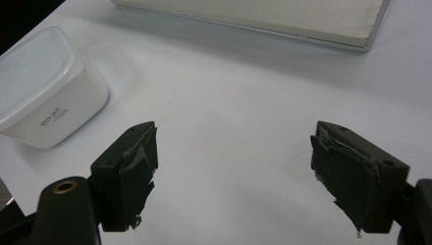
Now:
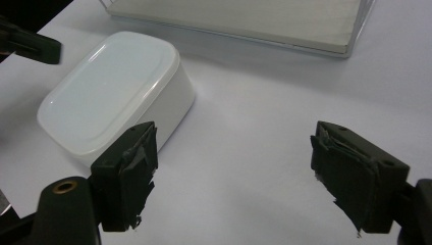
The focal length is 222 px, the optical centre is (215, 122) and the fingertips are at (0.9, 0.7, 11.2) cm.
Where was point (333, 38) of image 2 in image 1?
[352, 30]
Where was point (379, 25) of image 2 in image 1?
[403, 16]
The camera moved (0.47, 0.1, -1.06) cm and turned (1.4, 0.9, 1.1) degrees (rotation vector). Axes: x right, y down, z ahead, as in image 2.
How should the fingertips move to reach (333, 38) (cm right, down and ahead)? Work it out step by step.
Match in image 1: (352, 30)
Lens distortion: small
With the camera's turn undone = (352, 30) rotated by (-1.4, -0.9, -1.1) degrees = (344, 35)
Parallax in x = 344 - 333 = 11 px
Pixels from centre = 344 - 215 = 129 px
Depth = (focal length * move right - pixels from centre * move ahead) / parallax = (222 * 0.47 - 129 * (-1.06)) / 11 = (104.34 - (-136.74)) / 11 = 241.08 / 11 = 21.9 cm
Right of the camera = (x - centre x) * depth / focal length = (333 - 215) * 21.9 / 222 = 11.6 cm
Down from the camera = (y - centre y) * depth / focal length = (38 - 122) * 21.9 / 222 = -8.3 cm
From the fingertips = (right, down, depth) - fingertips = (11.6, -8.3, 21.9) - (0.9, 0.7, 11.2) = (10.7, -9.0, 10.7) cm
If I closed now, would that point be between the fingertips? no
